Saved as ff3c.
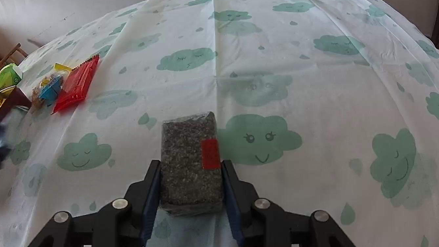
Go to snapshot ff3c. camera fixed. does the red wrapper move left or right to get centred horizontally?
right

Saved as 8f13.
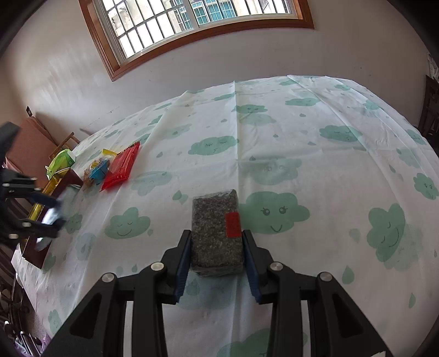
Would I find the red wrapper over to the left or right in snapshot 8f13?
left

